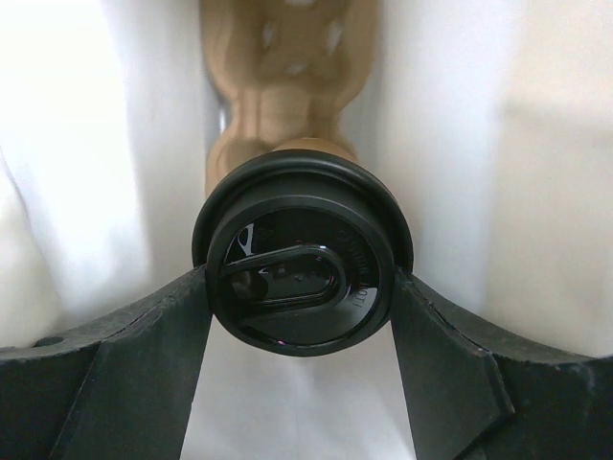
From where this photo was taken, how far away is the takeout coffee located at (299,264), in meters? 0.139 meters
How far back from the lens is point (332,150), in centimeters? 16.9 centimeters
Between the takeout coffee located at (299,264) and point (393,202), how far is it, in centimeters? 4.2 centimeters
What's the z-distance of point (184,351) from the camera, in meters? 0.115 meters
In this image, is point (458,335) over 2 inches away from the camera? yes
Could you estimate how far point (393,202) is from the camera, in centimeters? 14.1 centimeters
